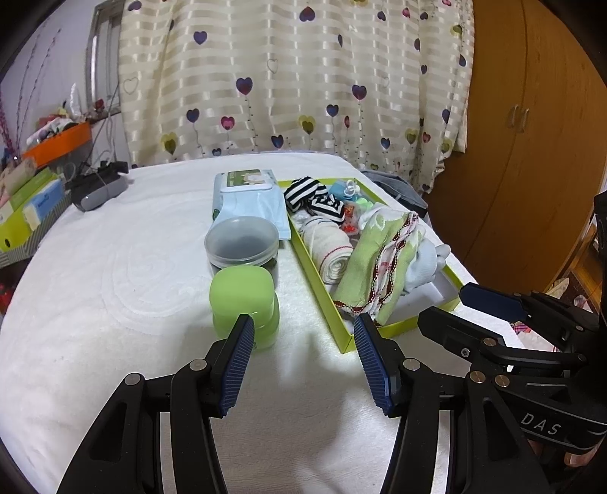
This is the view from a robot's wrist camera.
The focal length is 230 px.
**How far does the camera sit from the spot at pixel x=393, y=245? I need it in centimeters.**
It's roughly 19 cm from the lens.

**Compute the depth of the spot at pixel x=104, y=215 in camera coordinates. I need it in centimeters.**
That's 33 cm.

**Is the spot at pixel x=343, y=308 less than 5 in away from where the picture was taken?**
No.

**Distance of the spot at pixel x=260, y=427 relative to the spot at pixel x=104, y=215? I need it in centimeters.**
They're about 46 cm apart.

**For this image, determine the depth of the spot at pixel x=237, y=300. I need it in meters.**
I'd estimate 0.15 m.

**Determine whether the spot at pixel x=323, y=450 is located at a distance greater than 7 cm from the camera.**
Yes.

